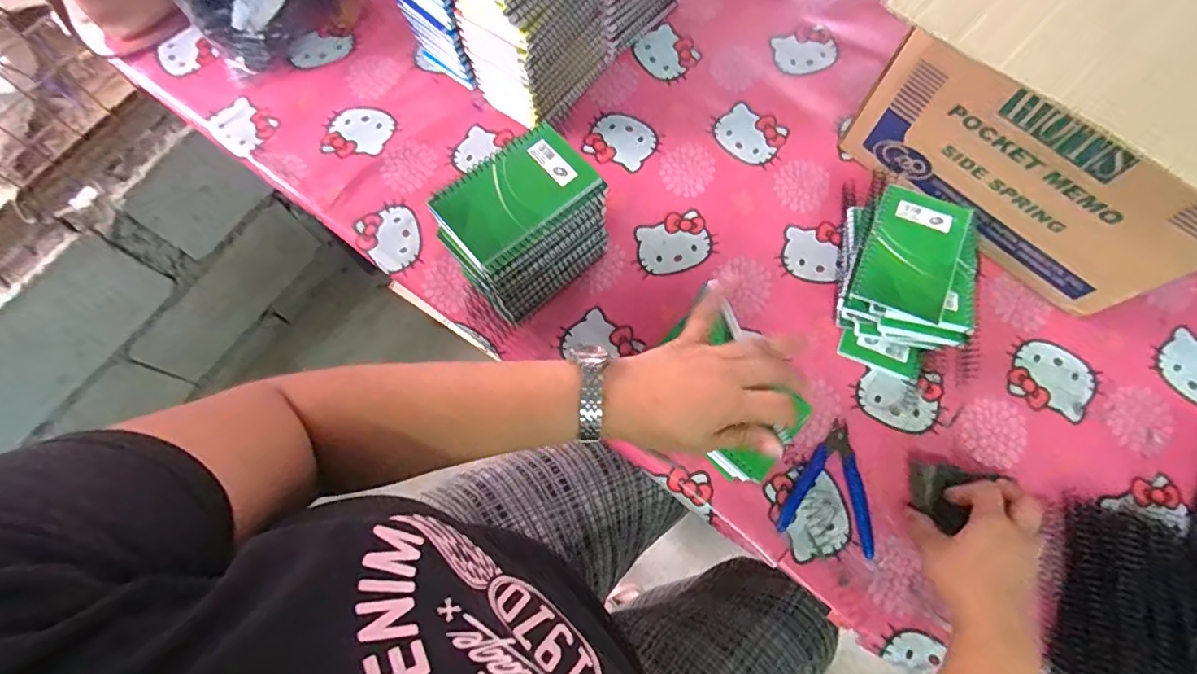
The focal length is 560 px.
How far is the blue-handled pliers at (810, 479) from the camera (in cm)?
53.0
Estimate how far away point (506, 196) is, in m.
0.487
